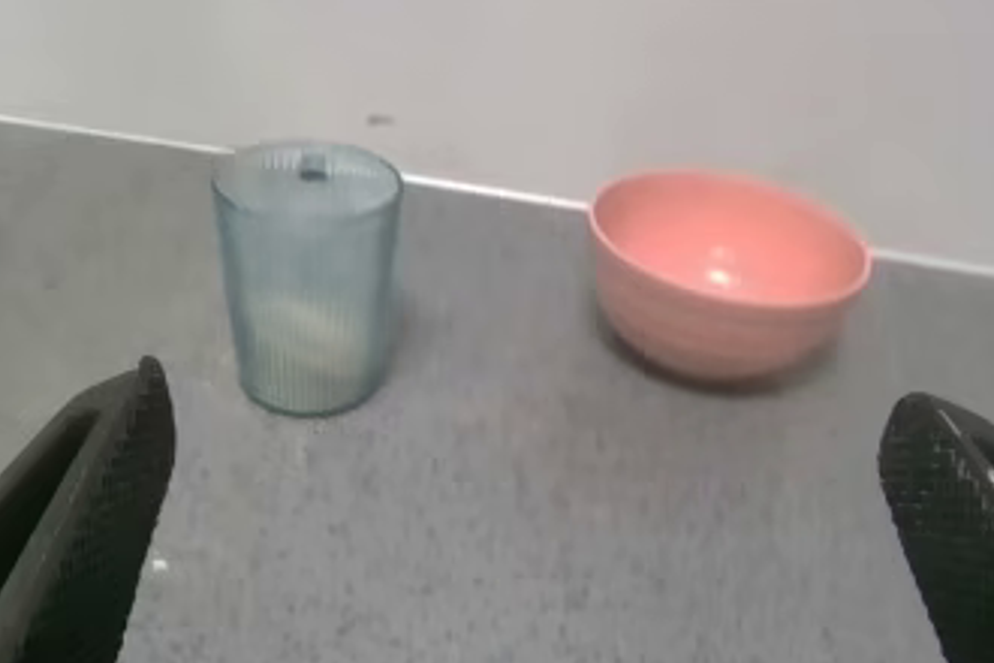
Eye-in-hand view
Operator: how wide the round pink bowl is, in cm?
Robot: 13.8
